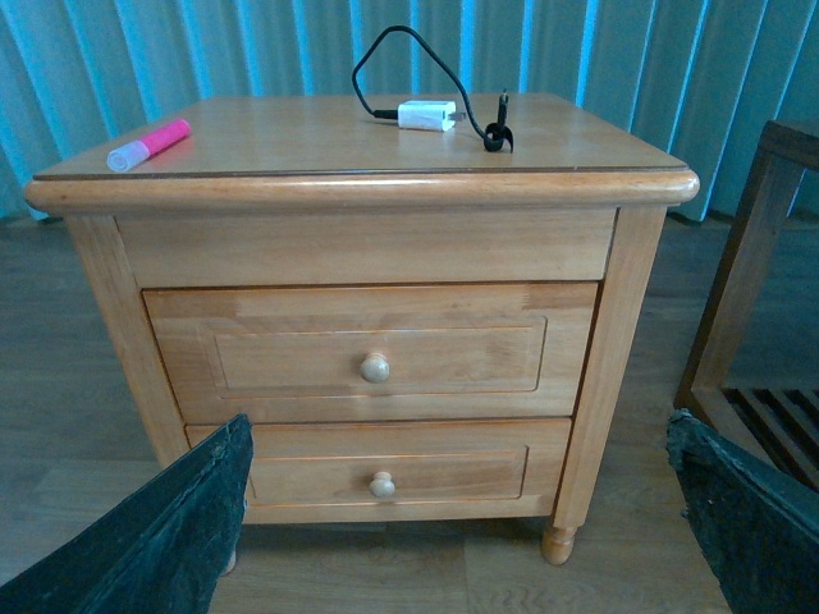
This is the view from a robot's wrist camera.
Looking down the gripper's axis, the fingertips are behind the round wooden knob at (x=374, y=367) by 27.5 centimeters.
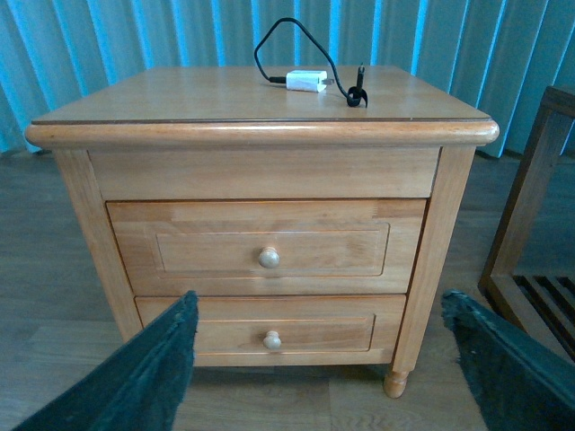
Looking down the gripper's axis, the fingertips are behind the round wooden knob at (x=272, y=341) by 27.8 centimeters.
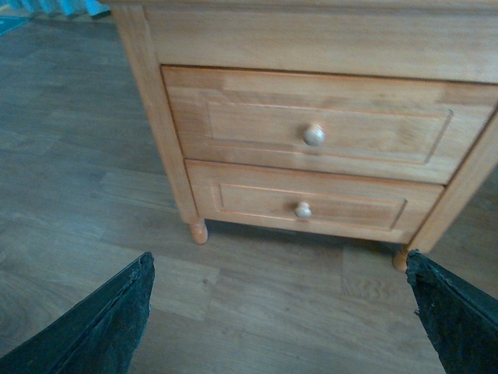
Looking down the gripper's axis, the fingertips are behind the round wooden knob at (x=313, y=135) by 28.1 centimeters.
